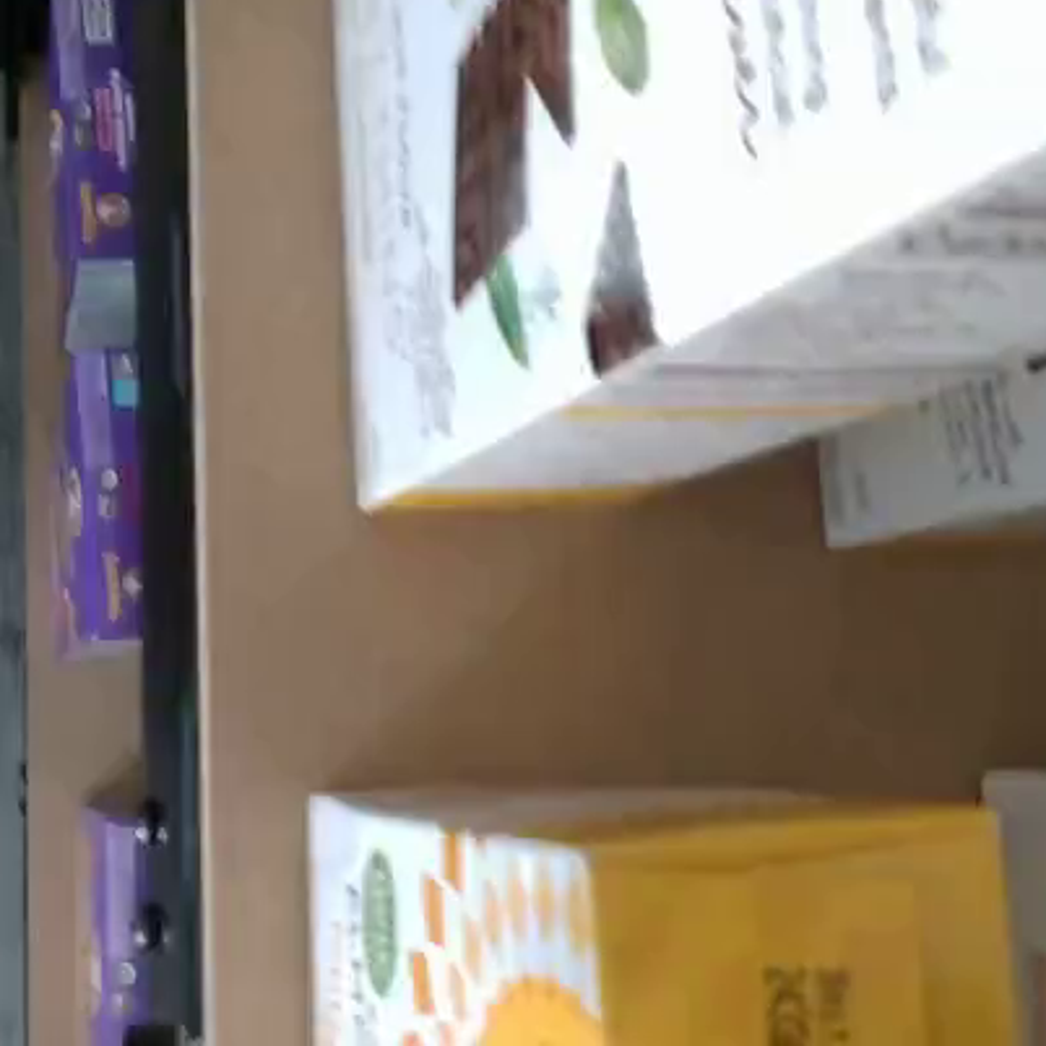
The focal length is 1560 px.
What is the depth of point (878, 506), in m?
0.293
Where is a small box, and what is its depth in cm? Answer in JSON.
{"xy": [100, 487], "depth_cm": 73.2}
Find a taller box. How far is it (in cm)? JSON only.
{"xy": [732, 123], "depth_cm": 14.7}
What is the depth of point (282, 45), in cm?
30.3
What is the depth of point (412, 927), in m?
0.205
